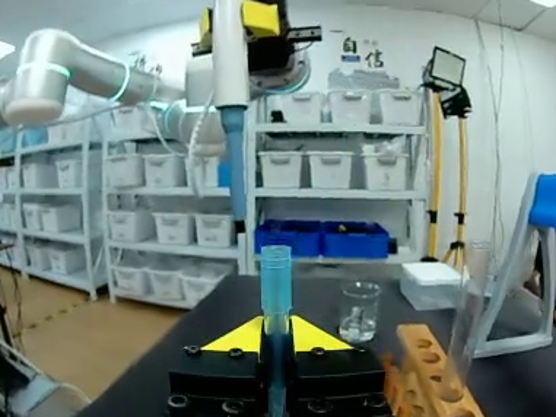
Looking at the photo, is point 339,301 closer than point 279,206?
Yes

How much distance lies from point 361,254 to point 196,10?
8.345 ft

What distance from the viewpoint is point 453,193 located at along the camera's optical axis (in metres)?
2.198

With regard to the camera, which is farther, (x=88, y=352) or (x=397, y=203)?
(x=397, y=203)

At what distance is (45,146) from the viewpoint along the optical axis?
2.234 m

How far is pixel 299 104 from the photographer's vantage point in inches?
77.32

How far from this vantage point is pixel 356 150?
7.302 ft

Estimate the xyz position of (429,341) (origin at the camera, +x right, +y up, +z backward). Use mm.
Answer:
(157, -138, -269)

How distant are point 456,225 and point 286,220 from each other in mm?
1394

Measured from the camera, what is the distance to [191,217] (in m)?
2.116

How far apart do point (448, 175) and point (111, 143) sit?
2.765 m

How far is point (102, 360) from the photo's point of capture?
138.6cm

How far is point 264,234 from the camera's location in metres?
1.945

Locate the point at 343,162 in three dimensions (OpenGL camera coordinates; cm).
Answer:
(40.5, 28.4, -186.3)

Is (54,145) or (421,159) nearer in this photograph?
(421,159)

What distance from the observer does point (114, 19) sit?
2.307m

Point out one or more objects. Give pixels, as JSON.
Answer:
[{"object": "slim blue tube", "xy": [273, 282]}]

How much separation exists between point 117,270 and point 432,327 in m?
2.320
